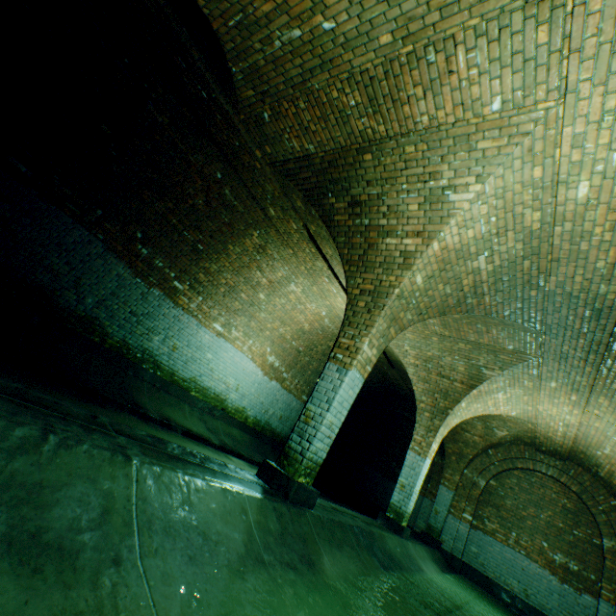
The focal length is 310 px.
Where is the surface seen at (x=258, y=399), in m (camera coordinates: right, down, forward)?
(-1.62, 3.00, 10.05)

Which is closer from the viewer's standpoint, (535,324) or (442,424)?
(535,324)

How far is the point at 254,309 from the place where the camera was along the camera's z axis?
29.6 feet

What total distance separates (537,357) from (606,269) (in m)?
2.98

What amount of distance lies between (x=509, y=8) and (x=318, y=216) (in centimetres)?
345

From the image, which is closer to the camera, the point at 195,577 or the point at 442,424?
the point at 195,577

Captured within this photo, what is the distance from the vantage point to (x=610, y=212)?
10.9 ft

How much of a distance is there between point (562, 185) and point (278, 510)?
4643 mm

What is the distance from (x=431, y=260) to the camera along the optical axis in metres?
4.43

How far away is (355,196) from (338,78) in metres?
1.56

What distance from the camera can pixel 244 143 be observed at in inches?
208

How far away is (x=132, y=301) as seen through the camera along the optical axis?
6758 millimetres

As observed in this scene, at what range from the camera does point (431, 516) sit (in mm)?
10641

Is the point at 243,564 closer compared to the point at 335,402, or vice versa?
the point at 243,564

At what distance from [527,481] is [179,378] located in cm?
1182

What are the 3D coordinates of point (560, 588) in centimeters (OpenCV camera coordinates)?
(724, 803, 882)

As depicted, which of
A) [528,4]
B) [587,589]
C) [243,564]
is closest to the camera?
[243,564]

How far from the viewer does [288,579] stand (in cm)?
252

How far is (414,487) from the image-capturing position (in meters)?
7.51

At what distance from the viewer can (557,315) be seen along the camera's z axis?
4.93 meters

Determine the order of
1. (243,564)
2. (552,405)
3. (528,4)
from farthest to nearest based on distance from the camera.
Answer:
(552,405) > (528,4) > (243,564)

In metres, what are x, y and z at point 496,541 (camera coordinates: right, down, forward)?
(6.11, 7.58, 10.01)

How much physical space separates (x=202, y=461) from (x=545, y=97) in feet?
16.0
